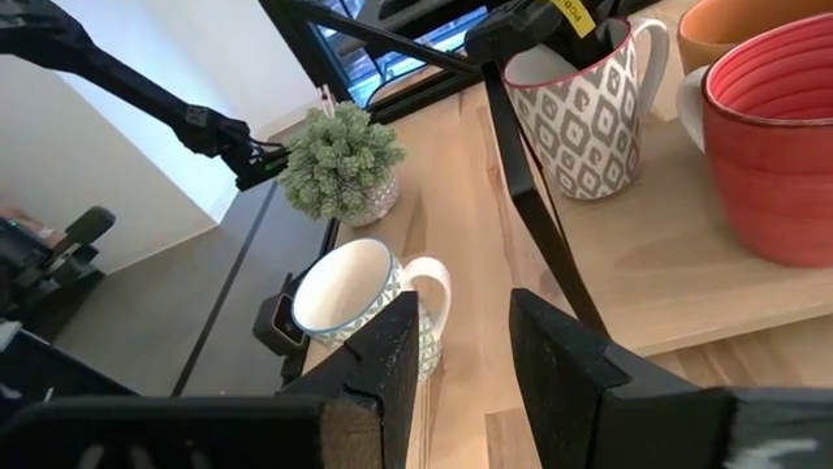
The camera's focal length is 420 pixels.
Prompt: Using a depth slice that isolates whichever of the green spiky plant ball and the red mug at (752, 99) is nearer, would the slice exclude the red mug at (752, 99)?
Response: no

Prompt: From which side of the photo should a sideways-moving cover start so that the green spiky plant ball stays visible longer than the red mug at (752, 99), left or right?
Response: right

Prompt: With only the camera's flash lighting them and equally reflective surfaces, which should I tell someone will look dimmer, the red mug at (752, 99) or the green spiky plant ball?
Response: the green spiky plant ball

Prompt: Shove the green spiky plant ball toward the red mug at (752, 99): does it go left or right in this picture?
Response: right

